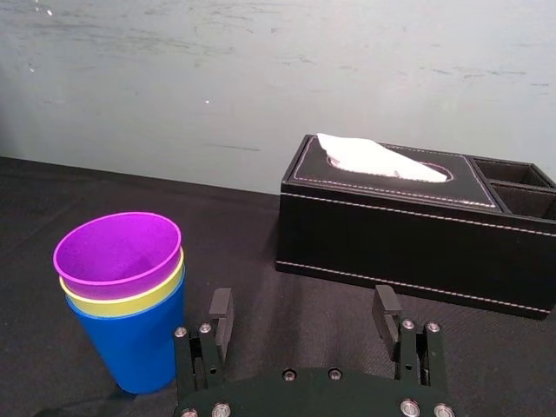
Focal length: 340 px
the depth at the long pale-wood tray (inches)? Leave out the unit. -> not found
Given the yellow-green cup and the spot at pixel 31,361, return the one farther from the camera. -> spot at pixel 31,361
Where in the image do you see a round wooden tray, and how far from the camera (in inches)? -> no round wooden tray in view
